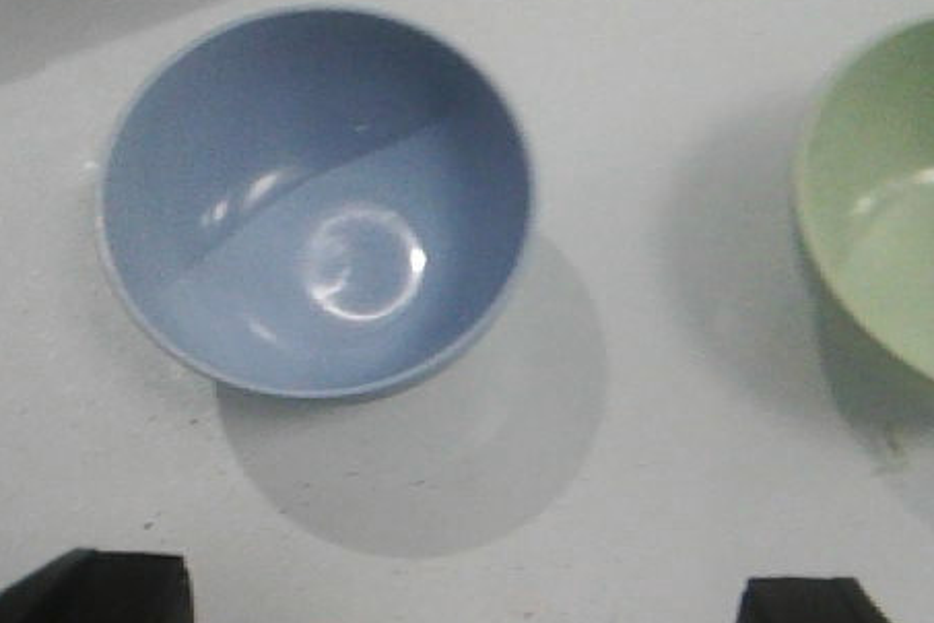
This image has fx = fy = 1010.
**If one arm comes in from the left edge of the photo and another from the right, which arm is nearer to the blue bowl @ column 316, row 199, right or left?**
left

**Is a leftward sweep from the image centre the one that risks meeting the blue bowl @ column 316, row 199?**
yes

